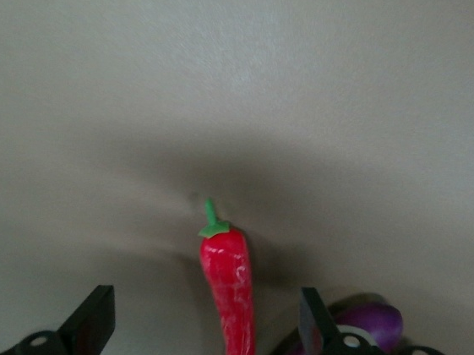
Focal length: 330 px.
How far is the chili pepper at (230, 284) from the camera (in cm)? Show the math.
Actual size ≈ 2.8 cm
Endpoints: (210, 287), (252, 281)
Size in pixels = √((252 − 210)² + (287 − 281)²) = 42 px
Depth = focal length × actual size / size in pixels = 330 × 2.8 / 42 = 22.0 cm
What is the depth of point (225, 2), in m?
0.20
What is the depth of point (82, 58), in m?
0.20
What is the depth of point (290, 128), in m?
0.21
